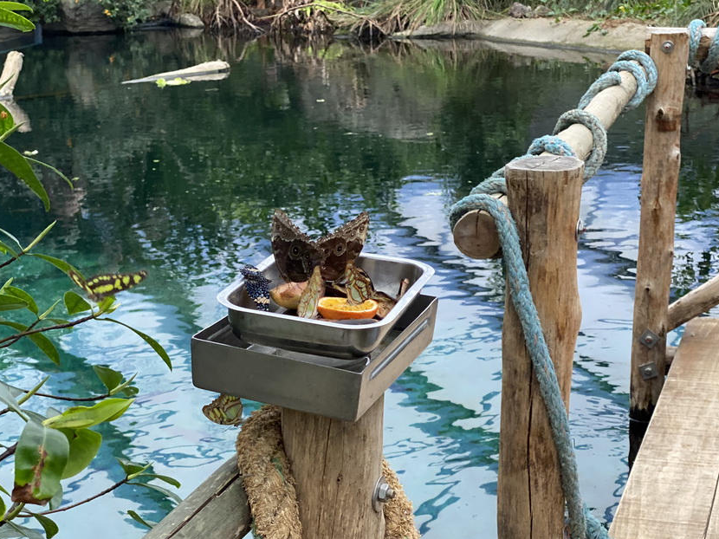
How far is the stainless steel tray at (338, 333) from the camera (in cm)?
122.8
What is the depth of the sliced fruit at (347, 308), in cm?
124.0
